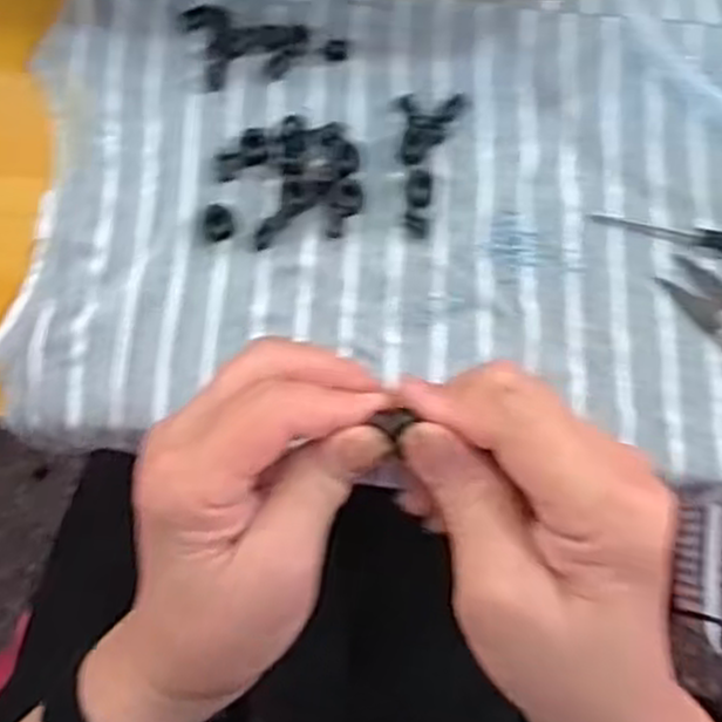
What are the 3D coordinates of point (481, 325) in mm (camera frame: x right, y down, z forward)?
(51, -18, 417)

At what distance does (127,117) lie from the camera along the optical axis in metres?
0.41

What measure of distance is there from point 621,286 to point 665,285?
0.02m

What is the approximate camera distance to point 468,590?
0.30 metres

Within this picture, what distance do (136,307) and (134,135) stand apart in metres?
0.08

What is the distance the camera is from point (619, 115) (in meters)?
0.44

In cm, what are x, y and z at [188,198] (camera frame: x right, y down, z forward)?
(-8.1, -7.6, 41.1)

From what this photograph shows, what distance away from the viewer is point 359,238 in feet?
1.36

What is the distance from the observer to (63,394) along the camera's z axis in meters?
0.40

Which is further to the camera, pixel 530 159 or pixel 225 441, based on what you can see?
pixel 530 159

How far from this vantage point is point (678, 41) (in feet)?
1.45

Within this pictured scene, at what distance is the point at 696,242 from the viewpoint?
16.98 inches

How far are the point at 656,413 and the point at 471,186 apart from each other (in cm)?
12.6

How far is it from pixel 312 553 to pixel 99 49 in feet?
0.85

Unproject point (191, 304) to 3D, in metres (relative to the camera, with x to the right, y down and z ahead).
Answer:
(-0.077, -0.026, 0.406)

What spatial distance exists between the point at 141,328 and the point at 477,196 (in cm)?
16.4

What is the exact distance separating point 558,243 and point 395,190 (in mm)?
77

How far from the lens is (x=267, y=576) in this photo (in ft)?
0.97

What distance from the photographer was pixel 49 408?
1.295 feet
